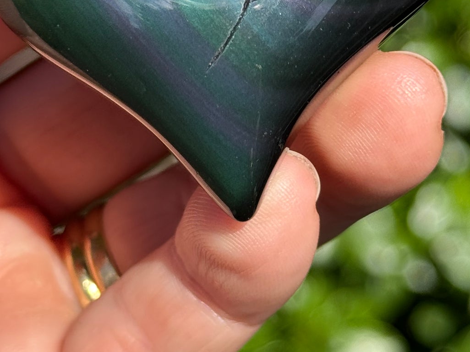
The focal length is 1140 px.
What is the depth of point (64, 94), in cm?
17.5
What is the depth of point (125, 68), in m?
0.138
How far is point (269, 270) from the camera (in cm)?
14.5
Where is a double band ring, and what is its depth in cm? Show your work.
Position in the image: (87, 256)
Edges: (81, 216), (93, 300)
Span in the image = √((93 − 81)² + (300 − 216)²) = 85 px
Actual span ≈ 1.3 cm
Depth = focal length × actual span / span in the image = 1140 × 1.3 / 85 = 17.4 cm
